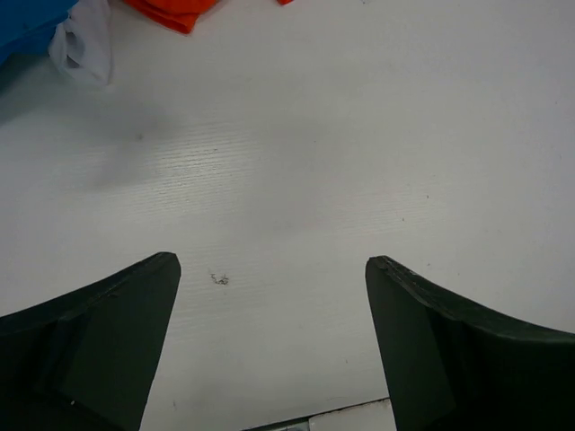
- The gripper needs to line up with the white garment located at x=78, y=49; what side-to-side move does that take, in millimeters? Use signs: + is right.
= -183
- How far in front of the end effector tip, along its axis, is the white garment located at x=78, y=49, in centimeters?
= 23.8
